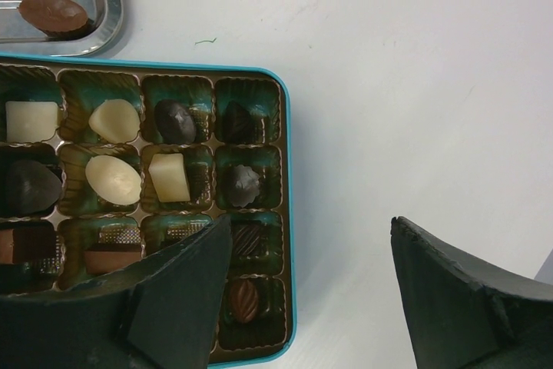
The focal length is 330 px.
The lateral offset of the chocolate at x=244, y=295 from the gripper fingertips is 2 inches to the left.
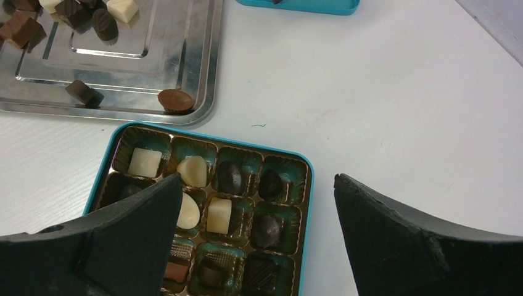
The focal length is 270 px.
The lateral offset of the teal box at x=233, y=251 from the gripper fingertips is 1 inch to the left.
